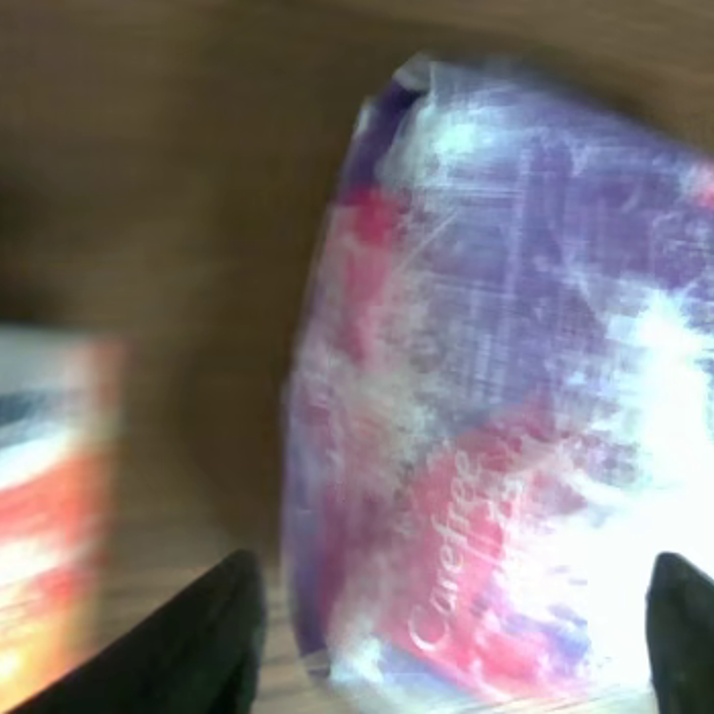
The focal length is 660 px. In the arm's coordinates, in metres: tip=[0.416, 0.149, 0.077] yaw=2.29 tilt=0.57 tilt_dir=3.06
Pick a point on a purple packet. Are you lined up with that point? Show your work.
Purple packet: pixel (535, 470)
Going straight down, the gripper lands at: (398, 540)
Error right in the picture ≈ 0.026 m
Error up in the picture ≈ 0.010 m
Picture right, in the arm's axes = (cos(yaw), sin(yaw)) = (cos(2.29), sin(2.29)) = (-0.659, 0.752)
Picture up, in the arm's axes = (-sin(yaw), cos(yaw)) = (-0.752, -0.659)
Move = error right * picture right + error up * picture up = 0.026 * (-0.659, 0.752) + 0.010 * (-0.752, -0.659) = (-0.025, 0.013) m
New position = tip + move = (0.416, 0.149) + (-0.025, 0.013) = (0.391, 0.162) m
Distance to move = sqrt((-0.025)^2 + 0.013^2) = 0.028 m
Lined up (within 0.02 m)? 0.028 >= 0.02, so no
